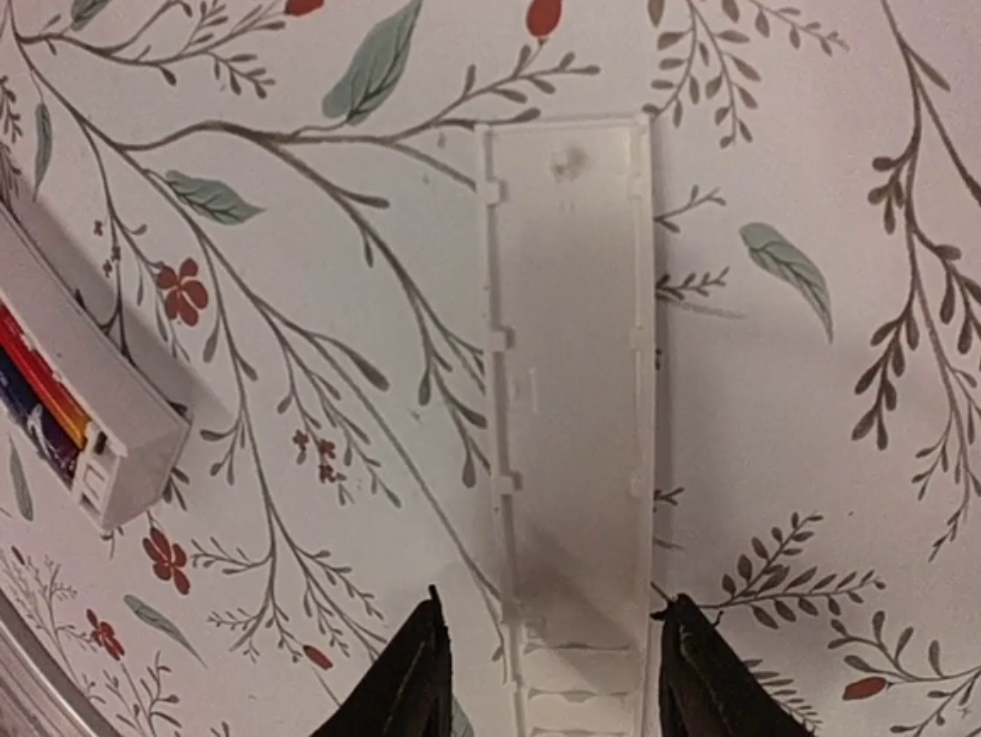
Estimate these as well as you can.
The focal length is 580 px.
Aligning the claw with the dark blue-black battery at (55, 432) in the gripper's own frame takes 11.1 cm left and 2.5 cm up.
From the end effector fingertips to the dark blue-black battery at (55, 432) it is 11.4 cm.
